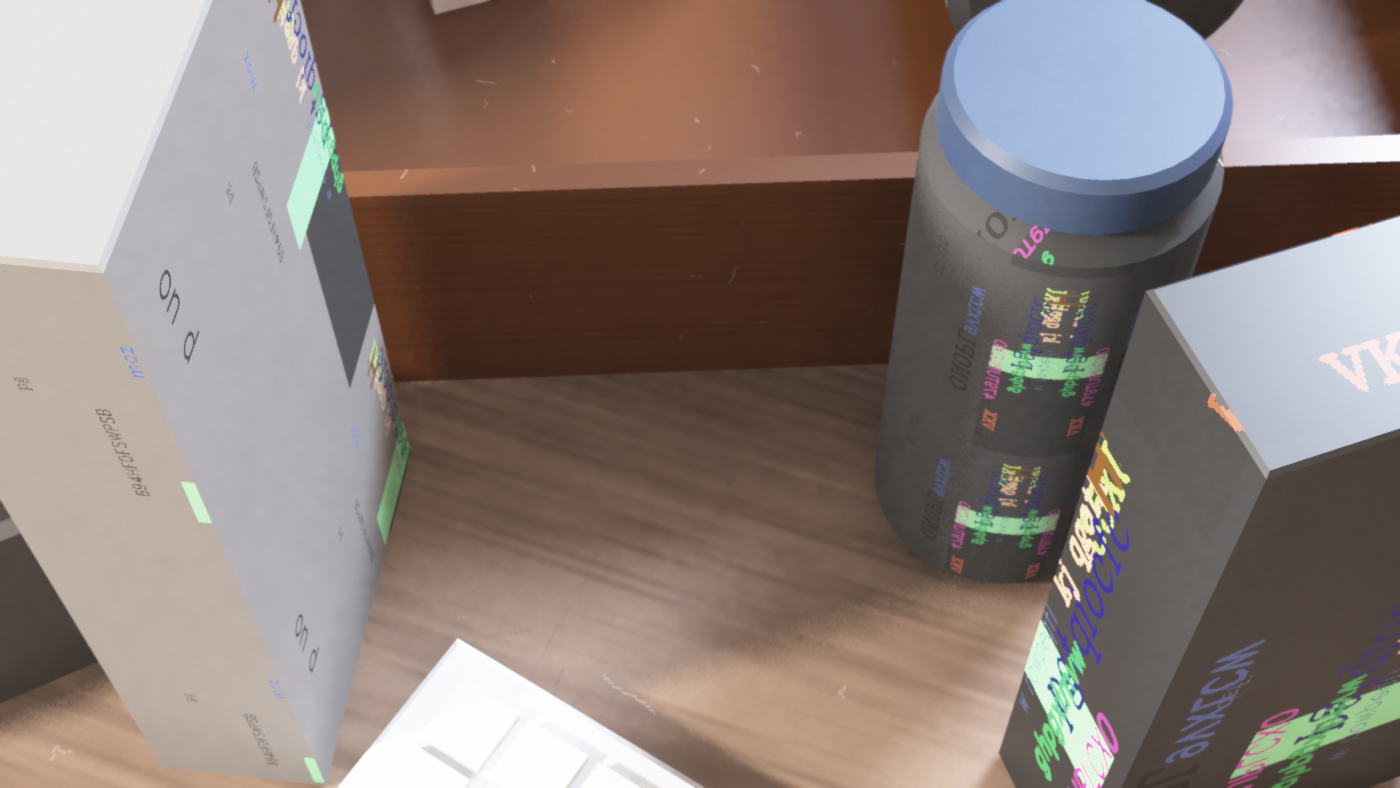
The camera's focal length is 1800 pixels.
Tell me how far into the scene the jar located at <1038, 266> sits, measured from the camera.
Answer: Roughly 0.345 metres
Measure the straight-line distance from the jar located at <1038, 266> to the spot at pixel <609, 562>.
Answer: Roughly 0.155 metres
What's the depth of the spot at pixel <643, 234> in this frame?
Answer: Roughly 0.440 metres
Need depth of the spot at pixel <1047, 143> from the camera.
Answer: Roughly 0.334 metres
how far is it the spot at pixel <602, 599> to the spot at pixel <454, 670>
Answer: Roughly 0.045 metres
